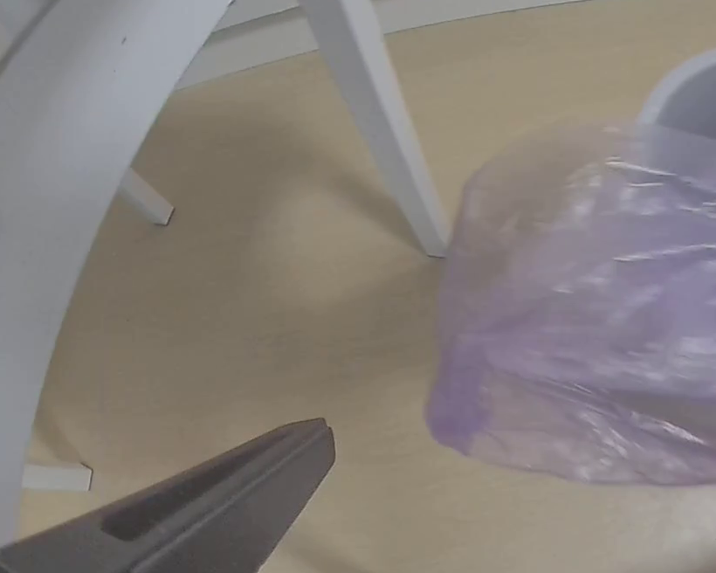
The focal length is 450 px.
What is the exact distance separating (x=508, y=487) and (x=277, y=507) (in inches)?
13.42

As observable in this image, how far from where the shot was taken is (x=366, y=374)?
17.66 inches

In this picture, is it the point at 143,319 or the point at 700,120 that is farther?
the point at 143,319

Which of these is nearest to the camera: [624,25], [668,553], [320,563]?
[668,553]

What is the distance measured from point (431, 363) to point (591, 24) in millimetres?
496

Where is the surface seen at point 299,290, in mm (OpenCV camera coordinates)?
(-63, 4, 504)

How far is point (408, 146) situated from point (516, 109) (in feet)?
0.875

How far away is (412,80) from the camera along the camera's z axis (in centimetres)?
55.3

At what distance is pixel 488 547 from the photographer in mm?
361

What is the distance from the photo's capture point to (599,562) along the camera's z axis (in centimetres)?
32.2

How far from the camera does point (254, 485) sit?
0.271ft

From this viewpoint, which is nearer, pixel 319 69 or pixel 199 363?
pixel 199 363

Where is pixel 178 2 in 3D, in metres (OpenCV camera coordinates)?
(-0.055, -0.073, 0.114)

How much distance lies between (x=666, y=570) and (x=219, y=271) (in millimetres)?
542

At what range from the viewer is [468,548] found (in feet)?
1.206

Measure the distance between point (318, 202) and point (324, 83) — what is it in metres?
0.189

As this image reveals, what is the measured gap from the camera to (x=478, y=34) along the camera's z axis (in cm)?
54.8

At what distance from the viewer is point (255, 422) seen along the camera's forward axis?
0.473 meters

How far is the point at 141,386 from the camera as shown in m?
0.536

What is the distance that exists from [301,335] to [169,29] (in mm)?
389

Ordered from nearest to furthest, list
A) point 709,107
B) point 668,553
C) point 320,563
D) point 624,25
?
1. point 709,107
2. point 668,553
3. point 320,563
4. point 624,25

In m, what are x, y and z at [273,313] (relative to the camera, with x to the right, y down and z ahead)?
(-0.089, 0.028, 0.506)

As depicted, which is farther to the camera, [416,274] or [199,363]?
[199,363]
